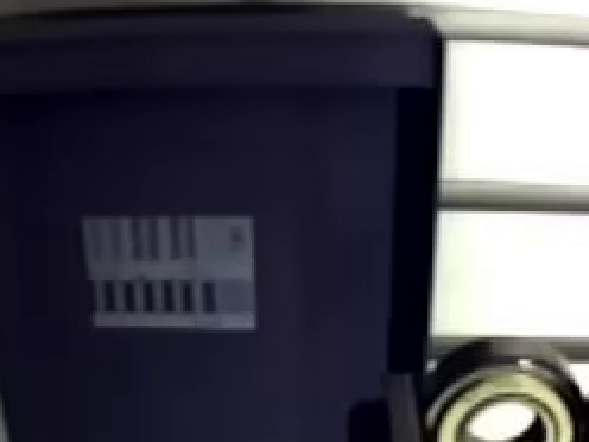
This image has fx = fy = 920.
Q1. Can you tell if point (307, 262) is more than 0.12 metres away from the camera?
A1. Yep.

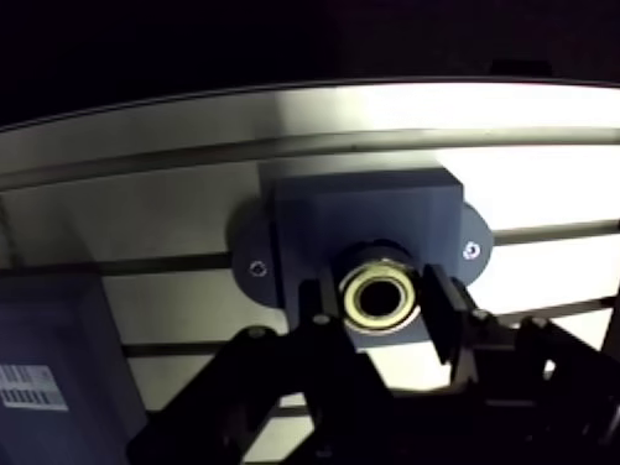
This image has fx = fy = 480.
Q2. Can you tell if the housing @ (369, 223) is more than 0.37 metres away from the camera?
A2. Nope.

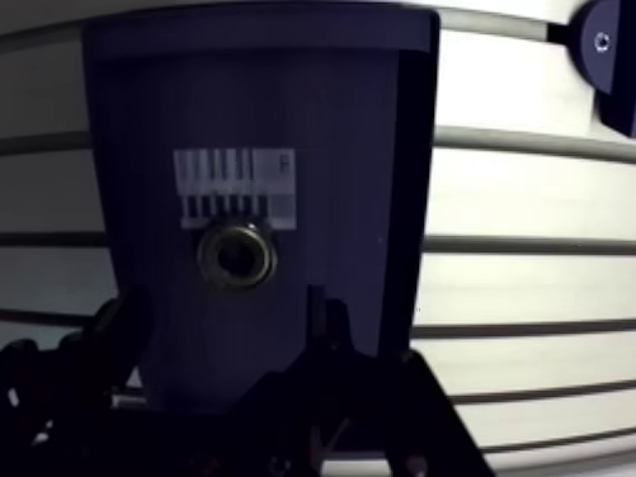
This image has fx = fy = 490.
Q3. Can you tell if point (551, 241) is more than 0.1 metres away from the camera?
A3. Yep.

